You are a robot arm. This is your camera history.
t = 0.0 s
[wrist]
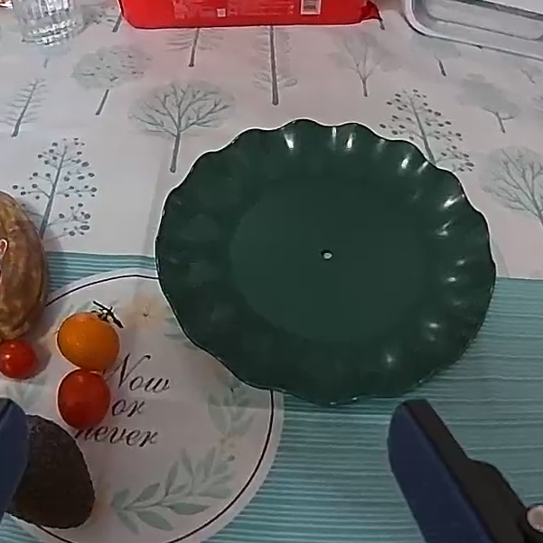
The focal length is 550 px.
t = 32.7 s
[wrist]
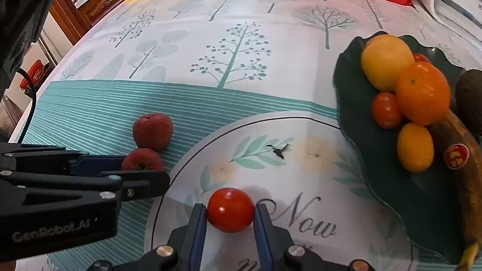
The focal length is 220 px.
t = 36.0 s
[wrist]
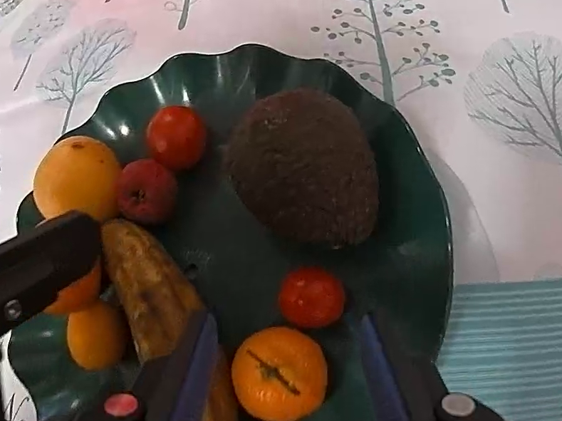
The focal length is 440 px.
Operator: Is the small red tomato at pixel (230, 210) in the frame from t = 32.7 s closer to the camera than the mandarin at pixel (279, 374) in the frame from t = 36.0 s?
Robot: Yes
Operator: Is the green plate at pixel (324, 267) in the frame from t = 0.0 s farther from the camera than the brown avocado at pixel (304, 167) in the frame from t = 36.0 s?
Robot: Yes
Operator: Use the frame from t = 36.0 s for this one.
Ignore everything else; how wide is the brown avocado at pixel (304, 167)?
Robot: About 5.8 centimeters
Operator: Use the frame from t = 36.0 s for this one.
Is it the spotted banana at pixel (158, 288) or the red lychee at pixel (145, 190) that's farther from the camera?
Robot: The red lychee
